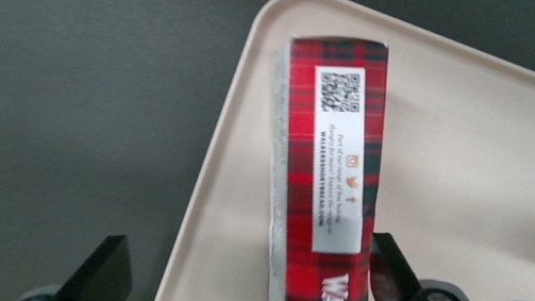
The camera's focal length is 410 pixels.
[request] Horizontal and vertical move so the jaws point at the box located at [334, 196]?
a. 3cm to the left; 2cm up b. 3cm to the left; 2cm down c. 3cm to the right; 2cm down d. 3cm to the right; 2cm up
[reply] d
[request] Estimate how much forward motion is left before the fingertips draw level with the tray located at [465, 163].
a. 10cm b. 19cm
[reply] a
[request] In this picture, the tray located at [465, 163] is left of the gripper or right?
a. left b. right
[reply] b
